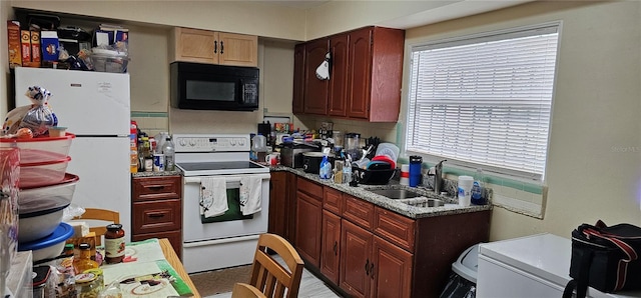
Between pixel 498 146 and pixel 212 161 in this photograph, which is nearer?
pixel 498 146

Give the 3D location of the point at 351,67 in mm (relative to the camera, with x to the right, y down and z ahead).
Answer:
(260, -694, 3572)

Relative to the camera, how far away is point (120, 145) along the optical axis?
3.15 metres

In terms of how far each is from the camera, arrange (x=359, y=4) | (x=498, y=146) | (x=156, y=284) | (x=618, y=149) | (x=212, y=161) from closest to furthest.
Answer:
1. (x=156, y=284)
2. (x=618, y=149)
3. (x=498, y=146)
4. (x=359, y=4)
5. (x=212, y=161)

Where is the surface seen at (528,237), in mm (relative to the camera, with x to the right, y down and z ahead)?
(1091, 465, 2207)

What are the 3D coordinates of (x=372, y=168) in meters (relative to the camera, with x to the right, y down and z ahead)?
(0.39, 0.15, 3.19)

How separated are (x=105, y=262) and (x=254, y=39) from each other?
9.08 feet

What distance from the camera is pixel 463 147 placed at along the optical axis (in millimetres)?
2975

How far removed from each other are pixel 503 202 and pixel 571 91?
776 millimetres

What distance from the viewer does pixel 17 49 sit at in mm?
2934

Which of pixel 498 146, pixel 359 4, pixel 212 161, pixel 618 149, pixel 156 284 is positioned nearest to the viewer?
pixel 156 284

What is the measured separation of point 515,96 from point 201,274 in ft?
9.19

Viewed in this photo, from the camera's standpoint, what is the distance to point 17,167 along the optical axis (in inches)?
32.7

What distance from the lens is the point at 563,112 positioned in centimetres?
232

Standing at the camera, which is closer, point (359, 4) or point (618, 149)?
point (618, 149)

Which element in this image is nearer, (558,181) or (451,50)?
(558,181)

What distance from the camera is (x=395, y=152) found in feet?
11.5

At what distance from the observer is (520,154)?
256 centimetres

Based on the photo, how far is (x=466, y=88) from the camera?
2941 mm

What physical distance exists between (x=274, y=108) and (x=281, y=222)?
124 centimetres

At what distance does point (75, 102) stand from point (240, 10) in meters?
1.66

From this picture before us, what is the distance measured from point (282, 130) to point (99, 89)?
187 cm

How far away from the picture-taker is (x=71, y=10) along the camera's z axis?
10.7 ft
